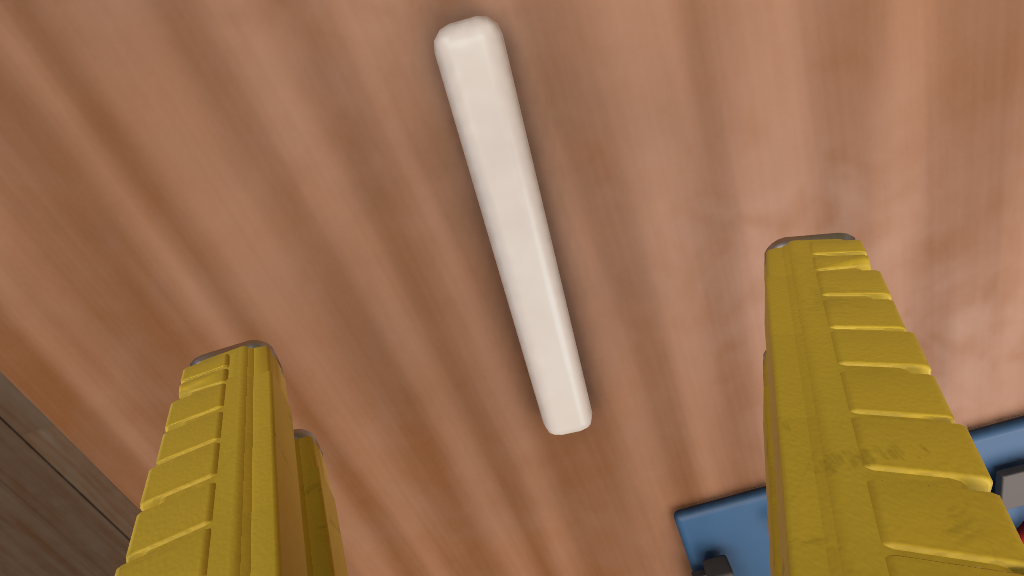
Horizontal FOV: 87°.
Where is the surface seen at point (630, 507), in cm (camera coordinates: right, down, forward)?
(7.2, 13.3, 33.1)

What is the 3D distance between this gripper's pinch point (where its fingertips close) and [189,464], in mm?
79

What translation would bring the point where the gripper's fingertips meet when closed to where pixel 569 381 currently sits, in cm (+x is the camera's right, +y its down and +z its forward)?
(2.4, 2.6, 11.8)

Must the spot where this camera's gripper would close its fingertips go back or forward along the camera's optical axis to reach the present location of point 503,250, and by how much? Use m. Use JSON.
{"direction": "forward", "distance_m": 0.086}

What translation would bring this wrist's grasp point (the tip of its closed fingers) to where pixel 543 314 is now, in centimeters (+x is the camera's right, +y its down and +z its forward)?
(1.1, -0.7, 10.0)

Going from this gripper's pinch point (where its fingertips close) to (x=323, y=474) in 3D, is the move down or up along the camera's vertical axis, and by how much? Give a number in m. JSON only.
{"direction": "down", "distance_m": 0.030}

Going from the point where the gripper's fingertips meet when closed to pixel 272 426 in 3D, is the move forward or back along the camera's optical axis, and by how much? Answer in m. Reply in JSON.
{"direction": "back", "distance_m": 0.041}

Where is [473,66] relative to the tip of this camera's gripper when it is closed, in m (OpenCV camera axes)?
(-0.017, -0.099, 0.051)

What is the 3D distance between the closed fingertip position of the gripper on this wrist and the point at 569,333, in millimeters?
111

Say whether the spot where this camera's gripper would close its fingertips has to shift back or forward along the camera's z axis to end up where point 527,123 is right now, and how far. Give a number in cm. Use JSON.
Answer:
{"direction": "forward", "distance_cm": 7.9}

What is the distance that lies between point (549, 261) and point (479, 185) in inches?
1.77

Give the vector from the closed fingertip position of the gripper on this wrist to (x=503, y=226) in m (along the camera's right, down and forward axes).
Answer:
(-0.007, -0.045, 0.080)

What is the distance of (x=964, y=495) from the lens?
0.063 metres

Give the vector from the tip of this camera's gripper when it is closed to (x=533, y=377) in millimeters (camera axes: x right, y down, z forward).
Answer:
(7, 25, 120)

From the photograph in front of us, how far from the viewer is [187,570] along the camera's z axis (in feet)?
0.248

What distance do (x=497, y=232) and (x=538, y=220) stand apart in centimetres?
1.8

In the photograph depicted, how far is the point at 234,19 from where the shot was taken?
20.4 centimetres

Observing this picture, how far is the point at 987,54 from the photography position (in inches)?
8.55

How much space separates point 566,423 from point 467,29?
0.185 metres

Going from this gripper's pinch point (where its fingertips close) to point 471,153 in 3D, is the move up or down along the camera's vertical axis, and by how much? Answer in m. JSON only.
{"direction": "up", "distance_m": 0.072}
